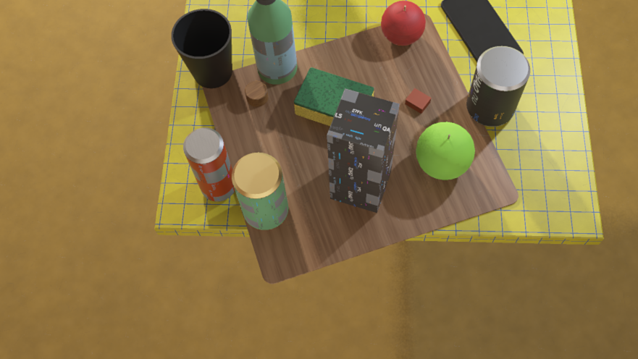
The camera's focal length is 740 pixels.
<question>If I'm looking through this camera, how far away is the can located at (209, 163), in cm?</question>
<answer>From the lens, the can located at (209, 163) is about 96.7 cm away.</answer>
<question>Find the distance between the cup located at (204, 41) and the camera. I need it in cm.</question>
<answer>The cup located at (204, 41) appears at a camera distance of 115.5 cm.</answer>
<question>Length of the straight line joining the sponge located at (324, 95) and the cup located at (204, 41), in cm?</question>
<answer>Measured point to point, the sponge located at (324, 95) and the cup located at (204, 41) are 21.2 cm apart.</answer>
<question>Measure how far pixel (511, 27) and pixel (507, 79) are from each other. I need it in cm.</question>
<answer>A string stretched from pixel (511, 27) to pixel (507, 79) would measure 21.0 cm.</answer>
<question>Along the camera's viewing axis, how much farther is pixel (511, 27) than the box located at (361, 149), in cm?</question>
<answer>In this image, pixel (511, 27) is behind the box located at (361, 149) by roughly 29.4 cm.</answer>
<question>distance the can located at (209, 163) and the box located at (361, 149)
I need it in cm.</question>
<answer>The vector from the can located at (209, 163) to the box located at (361, 149) has a length of 20.6 cm.</answer>
<question>How far off is the sponge located at (324, 95) from whoever took this picture, in cm?</question>
<answer>From where the picture was taken, the sponge located at (324, 95) is about 110.7 cm away.</answer>
